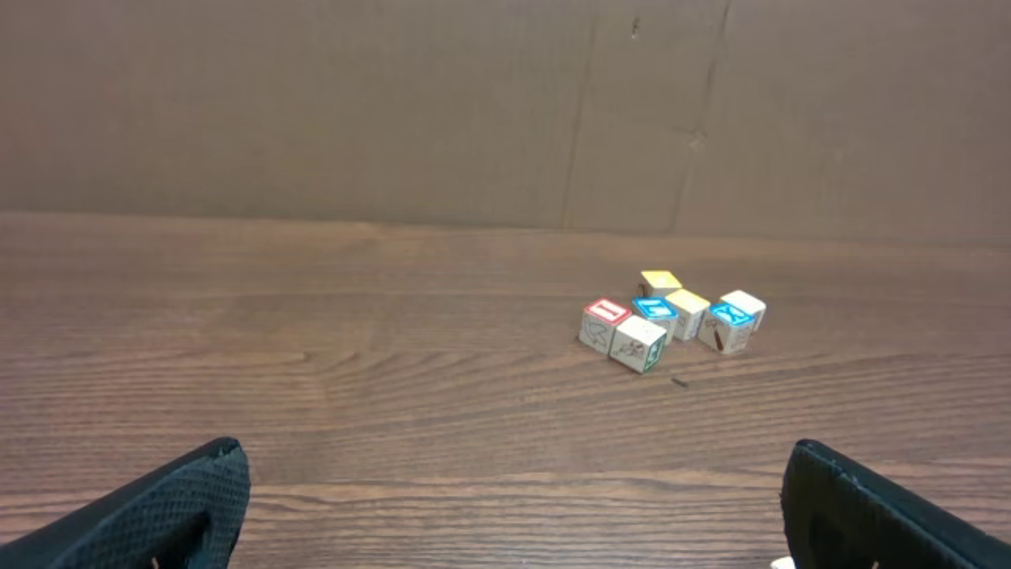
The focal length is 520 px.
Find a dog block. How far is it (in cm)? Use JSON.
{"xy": [724, 332], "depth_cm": 43.0}
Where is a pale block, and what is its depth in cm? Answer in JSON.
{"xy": [637, 346], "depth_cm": 39.4}
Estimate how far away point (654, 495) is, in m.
0.303
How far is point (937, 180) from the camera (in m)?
0.671
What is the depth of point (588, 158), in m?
0.605
